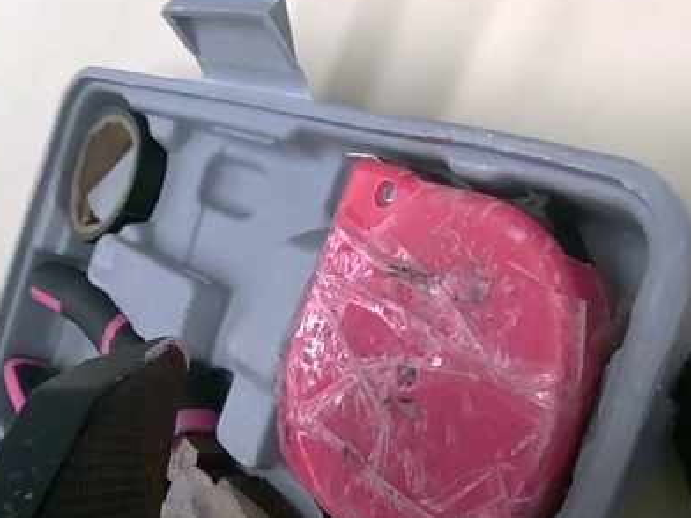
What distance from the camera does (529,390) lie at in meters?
0.08

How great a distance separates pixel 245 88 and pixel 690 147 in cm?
8.8

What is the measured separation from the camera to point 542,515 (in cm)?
8.3

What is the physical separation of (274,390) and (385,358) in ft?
0.12

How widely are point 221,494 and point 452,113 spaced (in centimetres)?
8.5

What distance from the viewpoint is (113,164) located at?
7.68 inches

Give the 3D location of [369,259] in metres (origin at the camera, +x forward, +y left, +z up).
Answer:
(0.107, -0.004, 0.000)

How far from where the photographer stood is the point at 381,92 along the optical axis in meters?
0.15

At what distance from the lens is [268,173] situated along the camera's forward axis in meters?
0.15

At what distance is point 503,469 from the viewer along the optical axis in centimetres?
8.4

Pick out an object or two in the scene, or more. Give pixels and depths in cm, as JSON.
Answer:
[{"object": "tool case", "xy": [651, 275], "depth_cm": 7.9}]

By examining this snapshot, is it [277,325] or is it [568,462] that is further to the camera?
[277,325]

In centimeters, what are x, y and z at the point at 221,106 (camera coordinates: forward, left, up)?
(15.4, 2.7, 3.3)

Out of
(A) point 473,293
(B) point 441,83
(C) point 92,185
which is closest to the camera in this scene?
(A) point 473,293

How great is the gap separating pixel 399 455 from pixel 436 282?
0.083ft

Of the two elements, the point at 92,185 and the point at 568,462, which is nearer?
the point at 568,462

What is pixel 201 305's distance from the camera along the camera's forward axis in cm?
15.5

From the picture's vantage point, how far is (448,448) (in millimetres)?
91
